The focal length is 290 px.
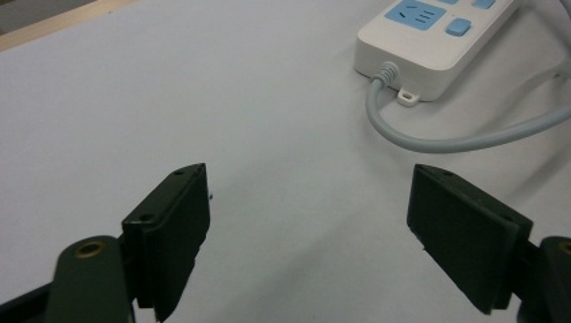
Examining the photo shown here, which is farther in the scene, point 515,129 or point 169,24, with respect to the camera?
point 169,24

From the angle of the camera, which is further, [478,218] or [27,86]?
[27,86]

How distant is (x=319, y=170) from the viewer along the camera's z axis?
0.18 metres

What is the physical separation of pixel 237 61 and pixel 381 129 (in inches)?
5.63

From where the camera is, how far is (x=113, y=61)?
10.40 inches

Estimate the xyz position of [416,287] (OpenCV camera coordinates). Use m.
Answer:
(0.062, 0.060, 0.138)

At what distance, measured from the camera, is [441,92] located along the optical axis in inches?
7.71

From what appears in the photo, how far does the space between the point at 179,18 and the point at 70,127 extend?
15.6cm

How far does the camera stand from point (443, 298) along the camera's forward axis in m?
0.13

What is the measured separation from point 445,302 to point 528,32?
0.24 meters

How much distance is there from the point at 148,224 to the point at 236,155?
5.05 inches

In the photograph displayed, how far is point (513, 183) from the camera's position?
0.16 meters

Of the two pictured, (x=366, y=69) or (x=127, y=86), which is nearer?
(x=366, y=69)

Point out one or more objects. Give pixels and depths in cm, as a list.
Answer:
- white power strip (434, 41): 19.7 cm

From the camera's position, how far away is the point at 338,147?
18.9 centimetres

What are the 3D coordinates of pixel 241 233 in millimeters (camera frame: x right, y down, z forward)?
(-24, 39, 160)

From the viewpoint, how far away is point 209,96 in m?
0.23

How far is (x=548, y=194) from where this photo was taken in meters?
0.16
